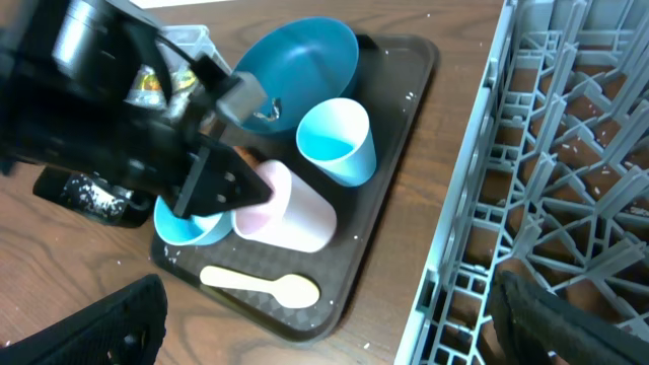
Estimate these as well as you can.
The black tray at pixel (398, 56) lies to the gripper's right.
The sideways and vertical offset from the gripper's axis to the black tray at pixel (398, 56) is 10.2 cm right and 4.0 cm up.
